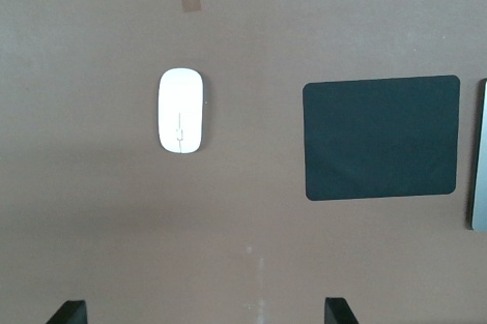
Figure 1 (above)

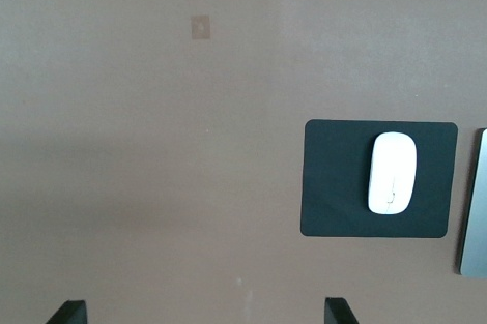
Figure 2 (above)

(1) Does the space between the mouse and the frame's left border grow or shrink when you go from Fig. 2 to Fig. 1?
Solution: Shrink.
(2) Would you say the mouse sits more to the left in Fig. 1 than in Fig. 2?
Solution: Yes.
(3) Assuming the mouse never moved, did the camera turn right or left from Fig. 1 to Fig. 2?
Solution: Left.
